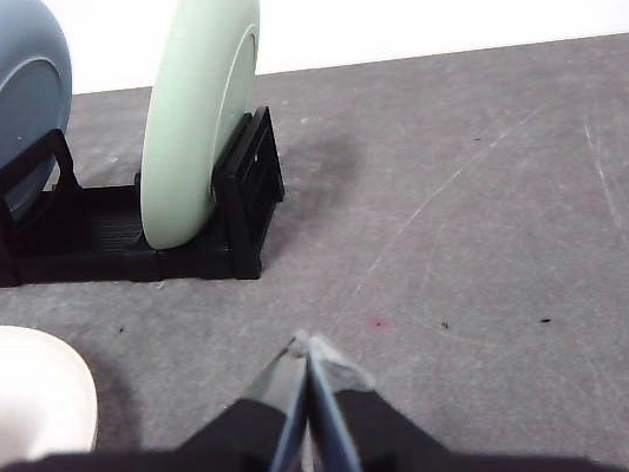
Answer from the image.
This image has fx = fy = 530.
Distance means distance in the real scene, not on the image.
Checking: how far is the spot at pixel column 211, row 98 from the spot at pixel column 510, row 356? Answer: about 0.21 m
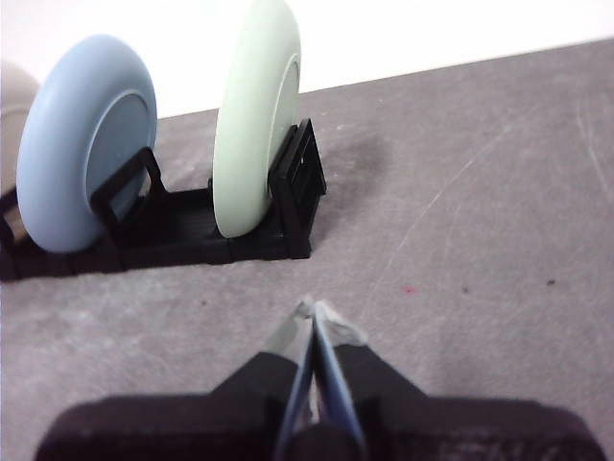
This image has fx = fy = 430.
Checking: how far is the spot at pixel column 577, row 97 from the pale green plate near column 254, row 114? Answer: about 0.41 m
